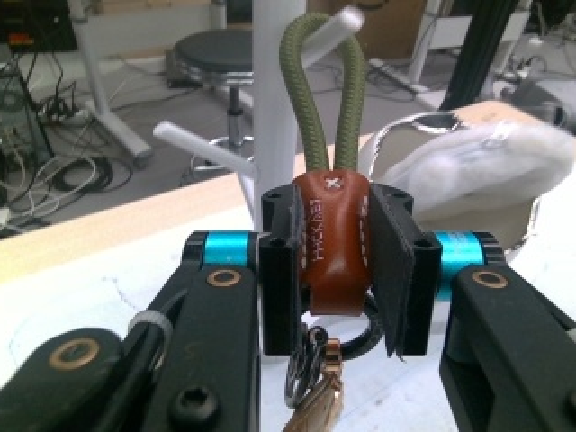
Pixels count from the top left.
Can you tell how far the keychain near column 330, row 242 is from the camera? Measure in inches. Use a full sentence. The keychain near column 330, row 242 has a depth from the camera of 4.1 in.
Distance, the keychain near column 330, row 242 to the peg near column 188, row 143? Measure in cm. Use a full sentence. As the crow flies, the keychain near column 330, row 242 to the peg near column 188, row 143 is 8.7 cm.
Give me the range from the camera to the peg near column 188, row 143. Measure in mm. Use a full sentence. Seen from the camera, the peg near column 188, row 143 lies at a depth of 163 mm.
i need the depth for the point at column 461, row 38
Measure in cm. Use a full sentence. From where the picture was taken, the point at column 461, row 38 is about 208.5 cm away.
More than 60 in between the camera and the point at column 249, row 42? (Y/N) N.
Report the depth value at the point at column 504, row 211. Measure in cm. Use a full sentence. Looking through the camera, the point at column 504, row 211 is about 25.8 cm away.
